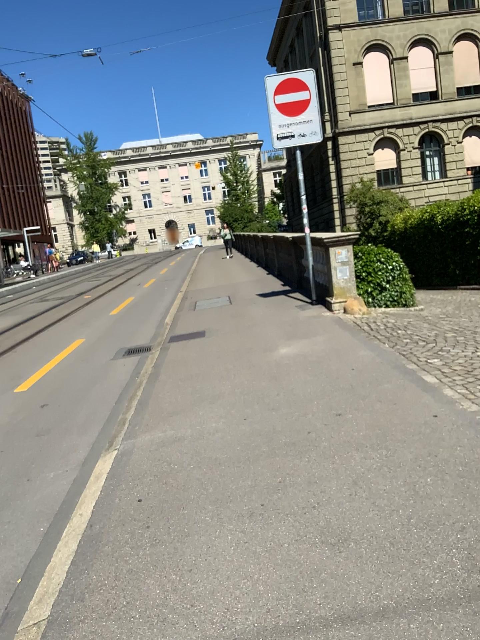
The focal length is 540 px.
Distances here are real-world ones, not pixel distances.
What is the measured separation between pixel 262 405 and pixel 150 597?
2.11 m

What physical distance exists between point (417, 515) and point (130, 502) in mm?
1523

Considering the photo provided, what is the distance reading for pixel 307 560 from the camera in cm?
223

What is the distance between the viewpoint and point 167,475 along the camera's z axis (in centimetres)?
323

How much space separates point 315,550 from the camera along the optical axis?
2293 millimetres

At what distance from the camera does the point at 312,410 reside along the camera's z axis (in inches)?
153

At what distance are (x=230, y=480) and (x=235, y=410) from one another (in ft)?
3.55

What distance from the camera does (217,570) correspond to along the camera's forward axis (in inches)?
89.2

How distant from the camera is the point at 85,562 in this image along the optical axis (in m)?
2.50

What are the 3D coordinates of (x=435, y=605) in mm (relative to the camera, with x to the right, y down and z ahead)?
(682, 1009, 1885)

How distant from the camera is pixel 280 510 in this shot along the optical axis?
2654 millimetres

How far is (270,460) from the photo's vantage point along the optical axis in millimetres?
3230

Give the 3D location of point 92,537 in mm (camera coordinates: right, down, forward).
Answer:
(-747, 1105, 2699)

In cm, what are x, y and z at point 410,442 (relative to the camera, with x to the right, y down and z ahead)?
(99, 73, 313)

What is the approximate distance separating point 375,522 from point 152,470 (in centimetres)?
146

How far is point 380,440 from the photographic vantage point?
3.23 m
